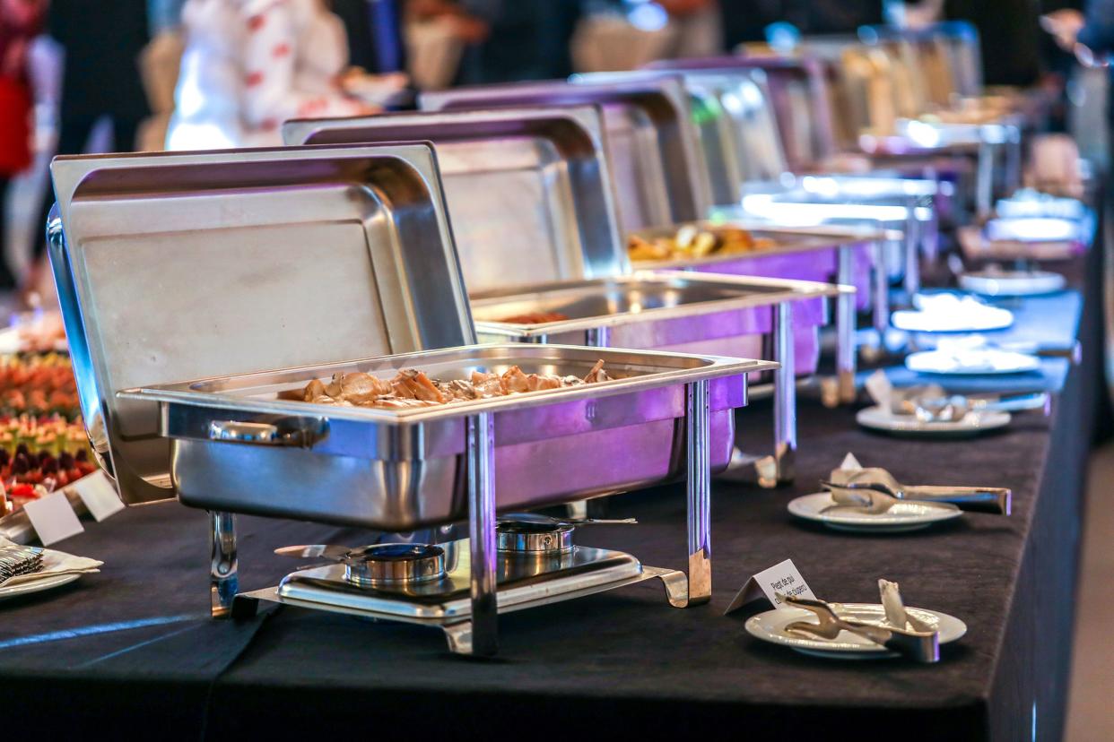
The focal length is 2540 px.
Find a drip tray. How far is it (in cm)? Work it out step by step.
Pixel: (455, 583)
Endpoints: (244, 597), (668, 570)
Span in the image = √((668 − 244)² + (597 − 570)²) = 425 px
True span ≈ 37.2 cm
Distance = focal length × true span / span in the image = 2540 × 37.2 / 425 = 222.3 cm
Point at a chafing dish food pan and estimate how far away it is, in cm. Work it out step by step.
Pixel: (432, 442)
Endpoints: (174, 455), (744, 401)
Span in the image = √((744 − 174)² + (455 − 401)²) = 573 px
True span ≈ 48.6 cm
Distance = focal length × true span / span in the image = 2540 × 48.6 / 573 = 215.4 cm
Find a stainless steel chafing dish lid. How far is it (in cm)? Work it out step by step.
Pixel: (244, 275)
Endpoints: (67, 322), (445, 221)
Span in the image = √((445 − 67)² + (322 − 221)²) = 391 px
True span ≈ 39.7 cm
Distance = focal length × true span / span in the image = 2540 × 39.7 / 391 = 257.9 cm
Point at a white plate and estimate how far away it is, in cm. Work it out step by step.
Pixel: (843, 641)
Endpoints: (748, 632), (966, 630)
Span in the image = √((966 − 748)² + (632 − 630)²) = 218 px
True span ≈ 18.5 cm
Distance = focal length × true span / span in the image = 2540 × 18.5 / 218 = 215.6 cm
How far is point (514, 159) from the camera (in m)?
3.362
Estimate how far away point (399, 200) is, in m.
2.720
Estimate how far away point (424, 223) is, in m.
2.726
